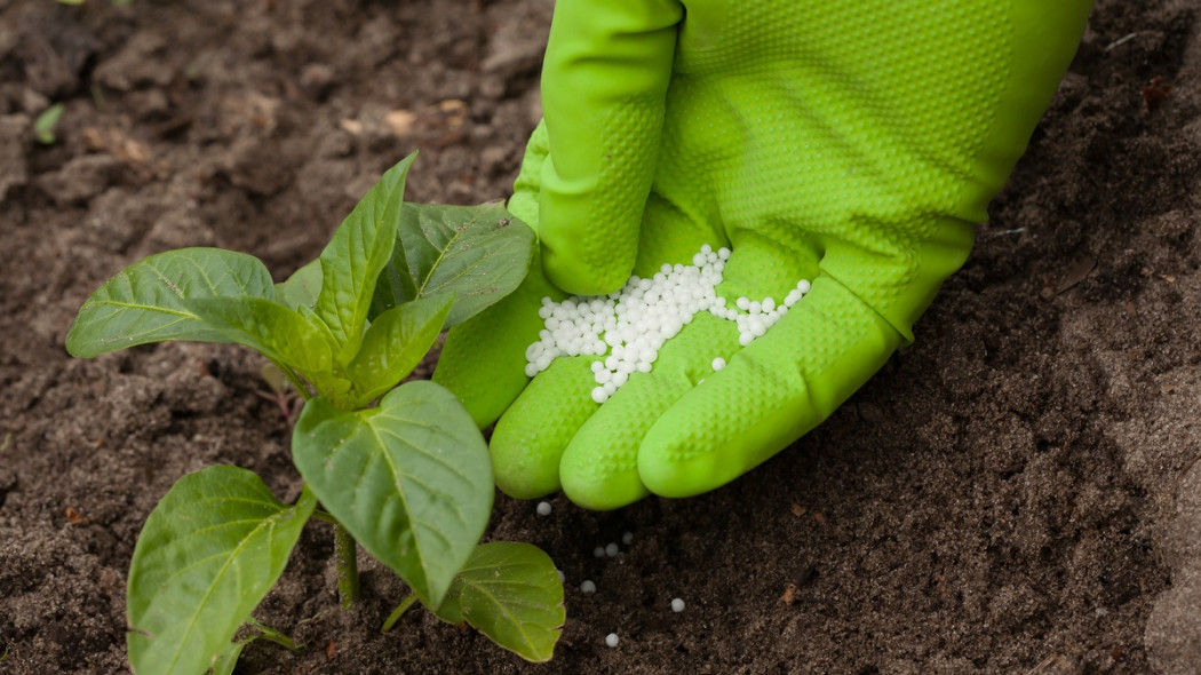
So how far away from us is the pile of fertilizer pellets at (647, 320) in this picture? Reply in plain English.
I'd say 49.4 cm.

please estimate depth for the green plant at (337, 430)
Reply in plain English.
About 42.1 cm.

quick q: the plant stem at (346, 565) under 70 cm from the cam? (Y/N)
Y

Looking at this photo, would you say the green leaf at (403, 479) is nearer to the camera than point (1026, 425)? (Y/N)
Y

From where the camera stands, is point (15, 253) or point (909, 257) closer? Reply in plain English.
Point (909, 257) is closer to the camera.

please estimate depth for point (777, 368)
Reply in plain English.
The depth is 46.6 cm.

